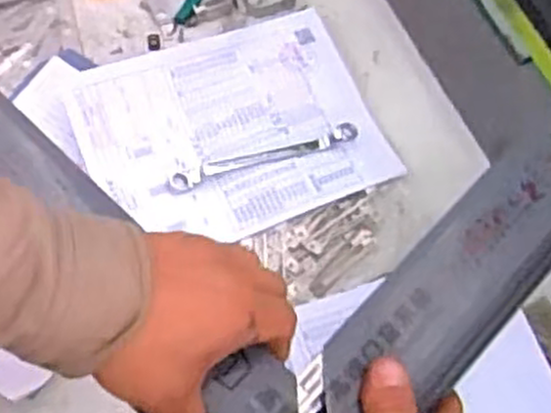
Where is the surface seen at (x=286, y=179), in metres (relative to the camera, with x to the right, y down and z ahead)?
(0.011, -0.027, 0.769)

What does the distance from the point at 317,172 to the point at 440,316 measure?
1.119ft

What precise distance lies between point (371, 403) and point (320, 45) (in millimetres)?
499

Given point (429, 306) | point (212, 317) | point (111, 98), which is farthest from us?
point (111, 98)

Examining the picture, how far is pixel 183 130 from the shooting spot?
76.8cm

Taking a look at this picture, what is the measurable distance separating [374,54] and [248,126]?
17.4 centimetres

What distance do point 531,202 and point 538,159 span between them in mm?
30

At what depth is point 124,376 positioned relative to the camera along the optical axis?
363 millimetres

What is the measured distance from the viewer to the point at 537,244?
48.5 centimetres

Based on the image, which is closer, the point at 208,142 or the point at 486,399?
the point at 486,399

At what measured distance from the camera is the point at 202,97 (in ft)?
2.585

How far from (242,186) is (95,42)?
0.241m

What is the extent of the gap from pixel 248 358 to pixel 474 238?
0.152 m

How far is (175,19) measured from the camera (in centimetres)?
85.8

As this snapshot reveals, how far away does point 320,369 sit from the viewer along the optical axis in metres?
0.438

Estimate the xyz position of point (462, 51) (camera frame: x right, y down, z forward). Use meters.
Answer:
(0.418, -0.349, 1.801)

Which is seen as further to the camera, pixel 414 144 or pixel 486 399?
pixel 414 144

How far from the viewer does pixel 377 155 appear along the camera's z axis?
2.602 feet

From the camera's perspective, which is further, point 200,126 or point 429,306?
point 200,126

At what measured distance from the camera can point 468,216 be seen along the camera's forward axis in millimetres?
473

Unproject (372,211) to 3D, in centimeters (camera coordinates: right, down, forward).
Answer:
(9.5, 0.5, 78.4)

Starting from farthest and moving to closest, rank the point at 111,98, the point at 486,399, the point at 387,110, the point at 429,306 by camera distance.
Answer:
the point at 387,110, the point at 111,98, the point at 486,399, the point at 429,306

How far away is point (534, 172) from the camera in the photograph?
0.494 metres
